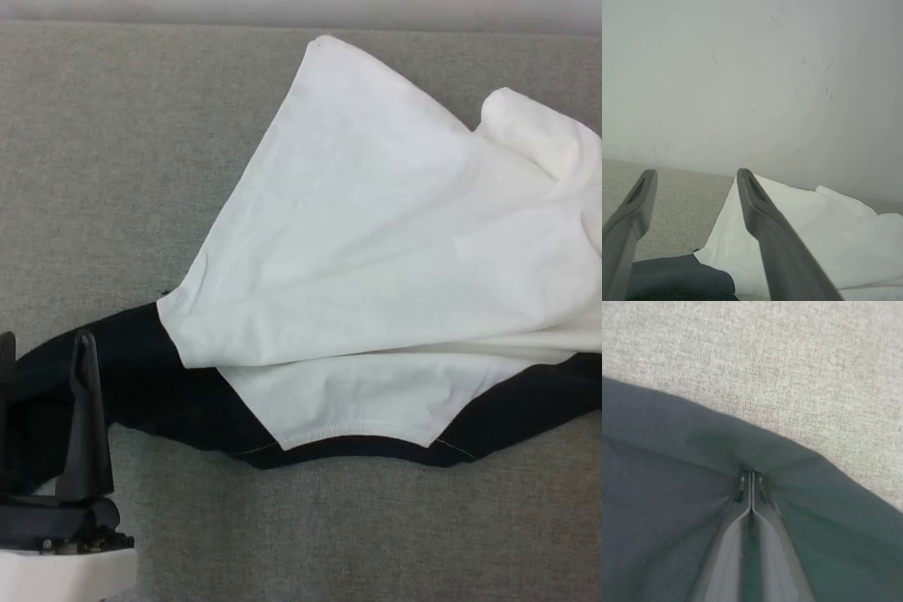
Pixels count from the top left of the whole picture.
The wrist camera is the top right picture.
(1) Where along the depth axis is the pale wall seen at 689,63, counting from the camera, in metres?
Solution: Depth: 0.439 m.
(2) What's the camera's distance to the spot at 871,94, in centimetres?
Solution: Roughly 56.8 cm from the viewpoint.
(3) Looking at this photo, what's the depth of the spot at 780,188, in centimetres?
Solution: That's 41.1 cm.
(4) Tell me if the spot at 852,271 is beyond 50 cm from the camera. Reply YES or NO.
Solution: NO
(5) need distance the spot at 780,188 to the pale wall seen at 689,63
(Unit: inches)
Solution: Around 13.1 in, point to point.
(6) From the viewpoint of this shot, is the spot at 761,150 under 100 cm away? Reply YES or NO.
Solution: YES
